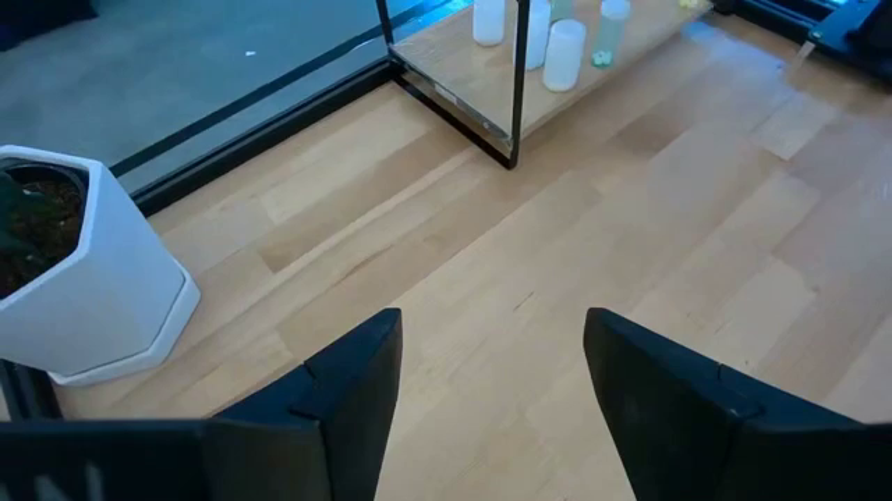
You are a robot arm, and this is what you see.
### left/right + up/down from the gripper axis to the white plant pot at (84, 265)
left: 234 millimetres, down: 44 millimetres

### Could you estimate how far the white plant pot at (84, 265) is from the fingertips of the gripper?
about 285 millimetres

